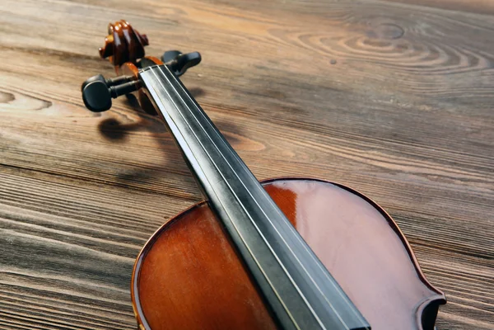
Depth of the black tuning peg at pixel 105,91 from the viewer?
51.3 centimetres

